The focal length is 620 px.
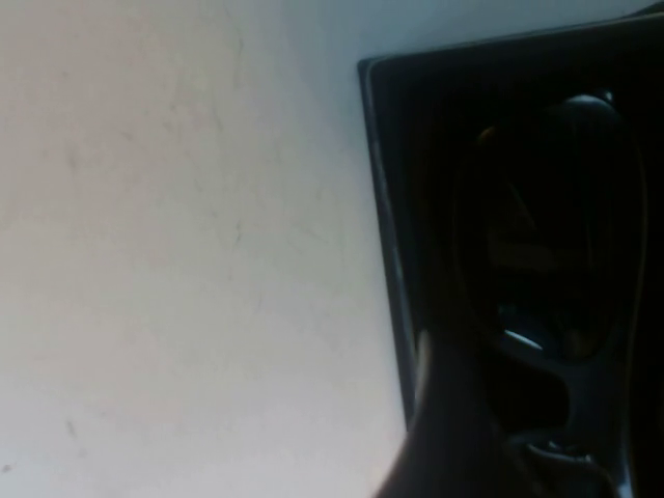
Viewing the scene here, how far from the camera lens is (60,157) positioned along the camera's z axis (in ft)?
0.553

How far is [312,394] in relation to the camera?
0.177 m

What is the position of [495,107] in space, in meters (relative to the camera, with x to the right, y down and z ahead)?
(0.042, -0.037, 0.154)

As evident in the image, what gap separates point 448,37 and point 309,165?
0.047 m

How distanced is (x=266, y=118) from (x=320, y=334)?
0.060 meters

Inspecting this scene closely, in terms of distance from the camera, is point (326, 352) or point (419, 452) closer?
point (419, 452)

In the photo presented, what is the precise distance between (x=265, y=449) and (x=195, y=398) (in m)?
0.025

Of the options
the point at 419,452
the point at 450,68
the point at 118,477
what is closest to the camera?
the point at 419,452

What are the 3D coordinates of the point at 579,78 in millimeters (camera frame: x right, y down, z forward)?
(61, -43, 151)

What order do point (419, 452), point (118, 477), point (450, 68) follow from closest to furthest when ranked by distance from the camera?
point (419, 452) → point (450, 68) → point (118, 477)

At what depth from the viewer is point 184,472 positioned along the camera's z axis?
0.601 feet

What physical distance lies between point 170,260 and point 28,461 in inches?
2.98

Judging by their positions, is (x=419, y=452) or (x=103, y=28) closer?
(x=419, y=452)

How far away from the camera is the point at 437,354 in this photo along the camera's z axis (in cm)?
10.3

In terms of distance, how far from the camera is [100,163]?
0.552 ft

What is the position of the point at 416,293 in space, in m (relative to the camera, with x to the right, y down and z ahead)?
(0.024, 0.010, 0.160)

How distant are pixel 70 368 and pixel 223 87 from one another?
0.090m

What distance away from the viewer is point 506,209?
0.158 meters

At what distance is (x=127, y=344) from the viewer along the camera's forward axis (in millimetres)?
177

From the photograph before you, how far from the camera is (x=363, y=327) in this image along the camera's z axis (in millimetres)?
173

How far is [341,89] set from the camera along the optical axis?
16.2 centimetres

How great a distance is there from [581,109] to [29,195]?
0.474ft
